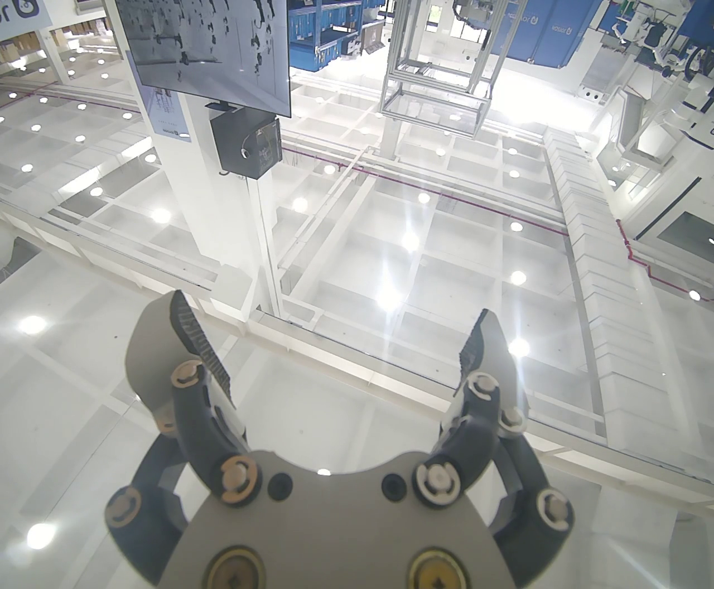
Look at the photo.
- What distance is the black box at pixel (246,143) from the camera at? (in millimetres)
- 1522 millimetres
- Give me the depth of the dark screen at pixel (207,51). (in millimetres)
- 1145 millimetres
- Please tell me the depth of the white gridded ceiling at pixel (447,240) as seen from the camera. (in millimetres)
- 4212 millimetres
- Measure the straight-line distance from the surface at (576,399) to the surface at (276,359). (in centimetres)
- 353.7 centimetres
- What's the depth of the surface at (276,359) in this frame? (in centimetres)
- 335.7 centimetres
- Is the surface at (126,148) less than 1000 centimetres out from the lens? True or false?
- True
